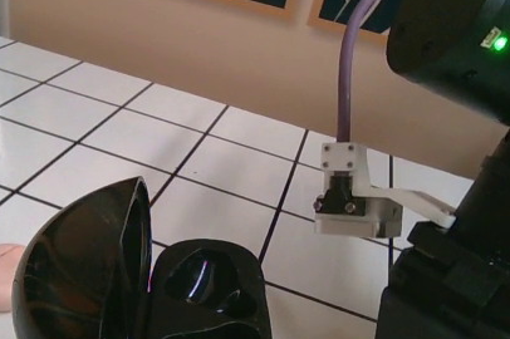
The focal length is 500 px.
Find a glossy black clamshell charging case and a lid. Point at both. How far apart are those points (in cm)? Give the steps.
Glossy black clamshell charging case: pixel (184, 332), depth: about 7.5 cm
Lid: pixel (83, 270), depth: about 6.7 cm
Offset in the image plane: about 1.7 cm
Depth offset = 7.5 - 6.7 = 0.8 cm
Straight-line distance = sqrt(offset in the image plane^2 + depth offset^2) = sqrt(1.7^2 + 0.8^2) = 1.9 cm
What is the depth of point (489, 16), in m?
0.171
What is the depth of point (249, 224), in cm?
41.7
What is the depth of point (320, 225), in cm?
28.5
